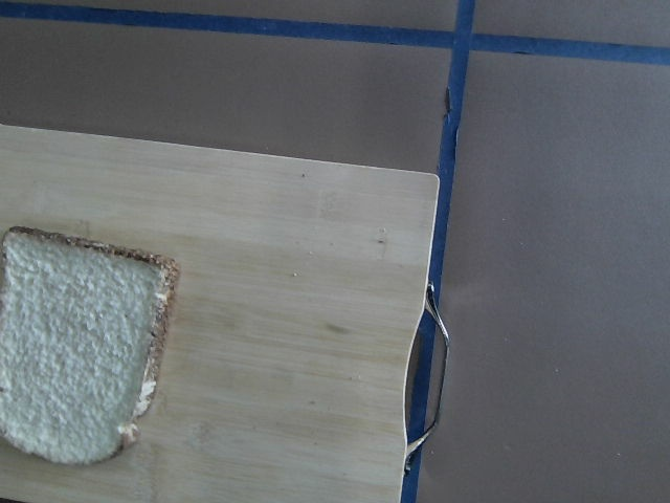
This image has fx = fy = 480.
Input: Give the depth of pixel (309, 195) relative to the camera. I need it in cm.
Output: 29.9 cm
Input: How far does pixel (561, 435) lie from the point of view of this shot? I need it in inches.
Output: 11.7 in
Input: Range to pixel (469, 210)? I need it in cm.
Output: 29.9 cm
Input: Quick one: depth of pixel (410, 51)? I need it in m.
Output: 0.300 m
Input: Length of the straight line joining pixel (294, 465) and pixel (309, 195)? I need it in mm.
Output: 168 mm
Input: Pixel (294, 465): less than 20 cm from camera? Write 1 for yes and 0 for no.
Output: 0
